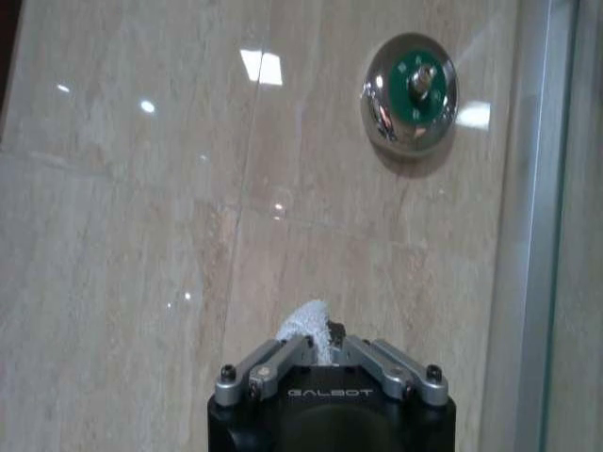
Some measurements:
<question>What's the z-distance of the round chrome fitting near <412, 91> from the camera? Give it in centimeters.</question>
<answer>27.3 cm</answer>
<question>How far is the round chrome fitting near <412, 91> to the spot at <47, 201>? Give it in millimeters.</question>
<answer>360 mm</answer>
